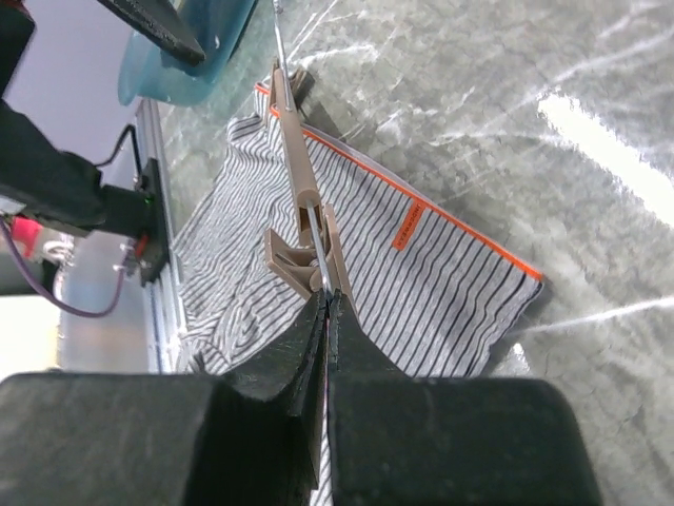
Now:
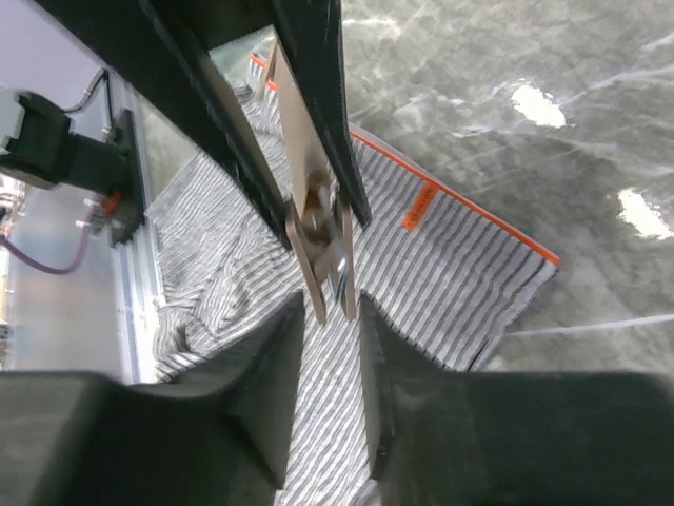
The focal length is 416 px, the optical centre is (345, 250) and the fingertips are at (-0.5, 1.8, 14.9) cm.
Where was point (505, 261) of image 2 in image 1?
[488, 276]
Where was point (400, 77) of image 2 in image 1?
[380, 96]
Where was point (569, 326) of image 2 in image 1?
[551, 323]
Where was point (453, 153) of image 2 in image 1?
[431, 162]
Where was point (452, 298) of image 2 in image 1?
[441, 318]
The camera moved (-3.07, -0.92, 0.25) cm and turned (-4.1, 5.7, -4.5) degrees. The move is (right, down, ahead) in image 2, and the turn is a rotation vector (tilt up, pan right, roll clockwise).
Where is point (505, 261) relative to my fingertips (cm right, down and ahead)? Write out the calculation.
In image 1: (488, 276)
Lens distortion: small
Without the rotation = (488, 276) rotated by (4.1, -5.7, 4.5) degrees = (442, 255)
Parallax in x = 442 − 505 = -63 px
Pixels from centre = 442 − 345 = 97 px
Depth = (focal length × move right − pixels from centre × move ahead) / parallax = (416 × (-3.07) − 97 × 0.25) / (-63) = (-1277.12 − 24.25) / (-63) = -1301.37 / (-63) = 20.7 cm
Right of the camera = (x − centre x) × depth / focal length = (505 − 345) × 20.7 / 416 = 8.0 cm
Down from the camera = (y − centre y) × depth / focal length = (261 − 250) × 20.7 / 416 = 0.5 cm
From the fingertips = (right, down, depth) − fingertips = (8.0, 0.5, 20.7) − (-0.5, 1.8, 14.9) = (8.5, -1.3, 5.8) cm
Between the fingers? no
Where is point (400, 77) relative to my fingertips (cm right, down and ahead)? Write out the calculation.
In image 1: (380, 96)
Lens distortion: small
Without the rotation = (380, 96) rotated by (4.1, -5.7, 4.5) degrees = (352, 64)
Parallax in x = 352 − 400 = -48 px
Pixels from centre = 352 − 345 = 7 px
Depth = (focal length × move right − pixels from centre × move ahead) / parallax = (416 × (-3.07) − 7 × 0.25) / (-48) = (-1277.12 − 1.75) / (-48) = -1278.87 / (-48) = 26.6 cm
Right of the camera = (x − centre x) × depth / focal length = (400 − 345) × 26.6 / 416 = 3.5 cm
Down from the camera = (y − centre y) × depth / focal length = (77 − 250) × 26.6 / 416 = -11.1 cm
From the fingertips = (right, down, depth) − fingertips = (3.5, -11.1, 26.6) − (-0.5, 1.8, 14.9) = (4.0, -12.9, 11.7) cm
Between the fingers? no
